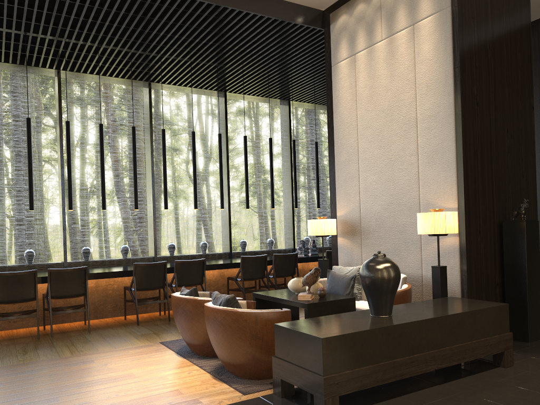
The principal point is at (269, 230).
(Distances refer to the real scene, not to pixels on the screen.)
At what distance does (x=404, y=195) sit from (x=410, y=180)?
19 centimetres

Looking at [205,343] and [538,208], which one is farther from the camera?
[538,208]

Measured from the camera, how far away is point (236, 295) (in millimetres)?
7869

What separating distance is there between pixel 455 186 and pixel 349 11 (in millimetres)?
2807

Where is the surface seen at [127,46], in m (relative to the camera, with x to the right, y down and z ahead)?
(-2.06, -2.66, 6.77)

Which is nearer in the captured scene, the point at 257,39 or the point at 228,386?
the point at 228,386

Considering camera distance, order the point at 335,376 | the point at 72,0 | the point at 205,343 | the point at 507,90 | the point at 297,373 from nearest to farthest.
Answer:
the point at 335,376
the point at 297,373
the point at 205,343
the point at 507,90
the point at 72,0

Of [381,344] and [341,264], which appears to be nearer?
[381,344]

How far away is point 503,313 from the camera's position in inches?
151

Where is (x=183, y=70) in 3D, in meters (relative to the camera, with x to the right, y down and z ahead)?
(-1.47, -2.71, 7.95)

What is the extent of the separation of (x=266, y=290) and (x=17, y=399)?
165 inches

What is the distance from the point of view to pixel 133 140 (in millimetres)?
7057

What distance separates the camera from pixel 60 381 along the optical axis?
390cm

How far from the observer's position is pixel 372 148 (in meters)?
5.70

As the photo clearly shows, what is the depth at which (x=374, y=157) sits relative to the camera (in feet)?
18.6

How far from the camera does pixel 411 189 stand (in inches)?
204

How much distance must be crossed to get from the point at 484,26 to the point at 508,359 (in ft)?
10.8

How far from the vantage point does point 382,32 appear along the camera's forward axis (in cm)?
550

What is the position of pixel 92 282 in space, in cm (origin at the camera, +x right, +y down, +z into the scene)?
(-255, 75, 670)

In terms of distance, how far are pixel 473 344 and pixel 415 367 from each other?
65cm

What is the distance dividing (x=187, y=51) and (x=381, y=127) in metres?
3.79

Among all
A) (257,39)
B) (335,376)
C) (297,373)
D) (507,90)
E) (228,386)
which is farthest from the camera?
(257,39)

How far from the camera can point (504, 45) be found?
496 cm
